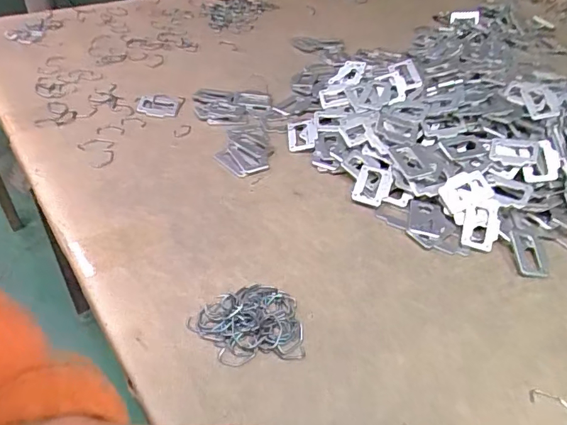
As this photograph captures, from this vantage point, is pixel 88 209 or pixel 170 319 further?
pixel 88 209

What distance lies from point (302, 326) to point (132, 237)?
18.7 cm

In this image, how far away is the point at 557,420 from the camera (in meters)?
0.362

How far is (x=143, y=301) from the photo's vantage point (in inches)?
15.74

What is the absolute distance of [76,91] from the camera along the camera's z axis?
618 mm

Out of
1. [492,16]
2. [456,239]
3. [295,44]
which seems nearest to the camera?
[456,239]

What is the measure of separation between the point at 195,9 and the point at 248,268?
2.052 ft

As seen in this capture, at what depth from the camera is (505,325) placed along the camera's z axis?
42.6 cm

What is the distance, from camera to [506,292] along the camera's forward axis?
17.82 inches

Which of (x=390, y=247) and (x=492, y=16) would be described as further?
(x=492, y=16)

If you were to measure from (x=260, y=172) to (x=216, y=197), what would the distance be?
0.066 meters

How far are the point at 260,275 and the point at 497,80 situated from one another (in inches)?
18.16

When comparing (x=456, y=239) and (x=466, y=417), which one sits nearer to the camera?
(x=466, y=417)

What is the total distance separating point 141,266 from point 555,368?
14.94 inches

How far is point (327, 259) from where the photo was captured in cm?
45.5

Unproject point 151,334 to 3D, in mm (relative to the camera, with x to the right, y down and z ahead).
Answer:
(-107, 99, 375)

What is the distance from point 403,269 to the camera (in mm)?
461

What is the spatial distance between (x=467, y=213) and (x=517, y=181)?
0.087 meters

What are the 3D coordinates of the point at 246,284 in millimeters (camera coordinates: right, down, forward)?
(-34, 66, 424)

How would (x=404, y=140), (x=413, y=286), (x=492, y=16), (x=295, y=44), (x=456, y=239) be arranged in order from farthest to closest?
(x=492, y=16)
(x=295, y=44)
(x=404, y=140)
(x=456, y=239)
(x=413, y=286)

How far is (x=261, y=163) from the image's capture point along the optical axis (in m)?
0.552

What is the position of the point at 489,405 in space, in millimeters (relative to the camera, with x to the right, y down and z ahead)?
(164, 154, 366)

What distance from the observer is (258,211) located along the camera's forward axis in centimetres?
49.4
